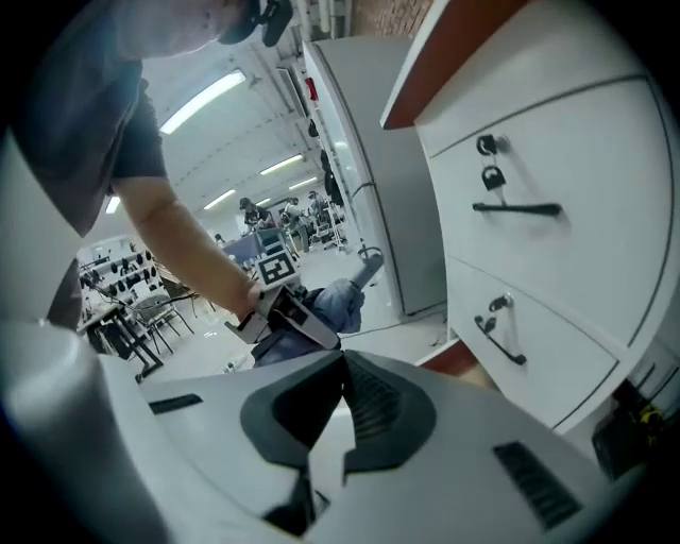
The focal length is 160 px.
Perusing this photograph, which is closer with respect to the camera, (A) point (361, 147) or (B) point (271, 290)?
(B) point (271, 290)

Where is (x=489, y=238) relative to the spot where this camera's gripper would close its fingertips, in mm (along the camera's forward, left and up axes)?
(66, -208, 101)

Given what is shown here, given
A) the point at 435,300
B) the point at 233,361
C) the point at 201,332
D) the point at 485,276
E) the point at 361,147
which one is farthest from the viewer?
the point at 201,332

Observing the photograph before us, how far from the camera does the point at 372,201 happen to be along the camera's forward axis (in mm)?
614

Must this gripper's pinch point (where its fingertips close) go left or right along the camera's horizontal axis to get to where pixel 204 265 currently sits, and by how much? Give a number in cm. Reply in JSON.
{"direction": "left", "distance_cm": 22.6}

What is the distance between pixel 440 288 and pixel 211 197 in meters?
6.388

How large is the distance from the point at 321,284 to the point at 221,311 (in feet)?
5.302

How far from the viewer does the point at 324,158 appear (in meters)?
1.595

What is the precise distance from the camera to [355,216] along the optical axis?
1134mm

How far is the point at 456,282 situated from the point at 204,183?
5.524 metres

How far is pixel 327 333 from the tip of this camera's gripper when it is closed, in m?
0.116

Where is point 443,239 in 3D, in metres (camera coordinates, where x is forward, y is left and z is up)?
(0.294, -0.206, 0.070)

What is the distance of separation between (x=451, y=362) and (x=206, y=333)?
2230 mm

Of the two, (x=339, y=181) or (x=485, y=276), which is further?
(x=339, y=181)

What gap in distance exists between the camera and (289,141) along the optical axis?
3.348 meters

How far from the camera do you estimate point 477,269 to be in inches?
8.46

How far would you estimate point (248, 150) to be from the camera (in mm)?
2933

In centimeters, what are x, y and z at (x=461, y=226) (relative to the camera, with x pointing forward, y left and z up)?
(22.7, -19.8, 7.8)

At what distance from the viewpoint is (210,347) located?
1.160m

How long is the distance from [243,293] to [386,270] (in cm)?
59.4

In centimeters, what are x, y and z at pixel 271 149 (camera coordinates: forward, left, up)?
(334.6, 183.2, 320.9)

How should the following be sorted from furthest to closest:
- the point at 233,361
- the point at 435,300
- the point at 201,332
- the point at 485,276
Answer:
the point at 201,332, the point at 233,361, the point at 435,300, the point at 485,276

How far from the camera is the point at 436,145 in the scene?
20.4 cm

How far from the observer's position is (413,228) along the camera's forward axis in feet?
2.163

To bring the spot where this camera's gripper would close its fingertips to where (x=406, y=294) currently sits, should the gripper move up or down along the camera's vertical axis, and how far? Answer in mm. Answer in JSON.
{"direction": "down", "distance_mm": 53}

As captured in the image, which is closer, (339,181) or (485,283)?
(485,283)

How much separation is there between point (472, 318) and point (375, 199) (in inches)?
21.30
